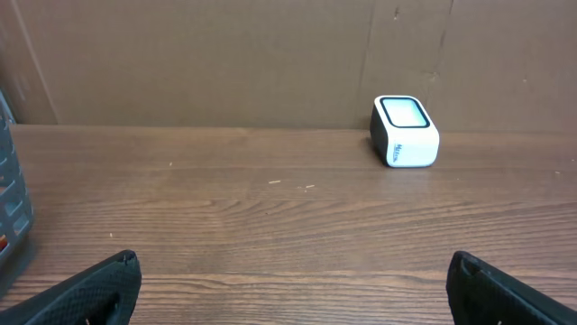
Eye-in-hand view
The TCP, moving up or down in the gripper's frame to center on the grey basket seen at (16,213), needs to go 8.4 cm down.
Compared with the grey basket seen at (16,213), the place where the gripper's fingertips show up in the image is lower.
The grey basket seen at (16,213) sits 26.2 cm from the camera.
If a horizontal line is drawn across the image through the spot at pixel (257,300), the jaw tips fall above it.
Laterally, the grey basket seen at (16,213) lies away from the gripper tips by 24.7 cm left.
